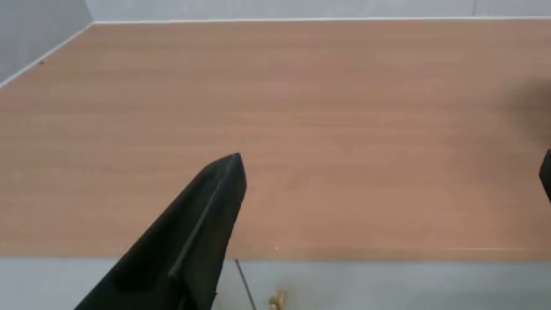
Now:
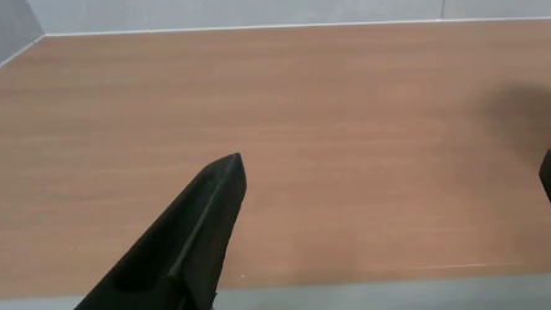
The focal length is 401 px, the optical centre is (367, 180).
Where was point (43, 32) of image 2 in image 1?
[93, 20]
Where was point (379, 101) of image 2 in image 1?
[408, 94]
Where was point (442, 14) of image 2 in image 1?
[474, 11]
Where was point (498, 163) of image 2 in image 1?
[523, 157]
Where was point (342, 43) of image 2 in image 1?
[374, 38]
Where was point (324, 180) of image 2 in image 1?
[351, 166]
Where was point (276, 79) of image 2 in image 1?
[308, 70]
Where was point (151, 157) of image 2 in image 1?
[189, 138]
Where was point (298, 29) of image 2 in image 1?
[331, 22]
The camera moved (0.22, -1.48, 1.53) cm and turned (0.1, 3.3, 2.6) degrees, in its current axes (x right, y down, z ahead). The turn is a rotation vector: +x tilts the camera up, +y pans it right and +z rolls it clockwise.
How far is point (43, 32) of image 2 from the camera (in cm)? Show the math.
Same point in image 1: (93, 20)
Lens distortion: too large to triangulate
Depth by eye ~ 76.9 cm
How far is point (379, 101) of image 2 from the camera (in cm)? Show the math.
Same point in image 1: (408, 94)
Lens distortion: small
Without the rotation = (408, 94) rotated by (-0.1, -3.3, -2.6) degrees = (381, 94)
Disparity in y = 94 - 101 = -7 px, too small to triangulate
Depth by eye ~ 56.6 cm
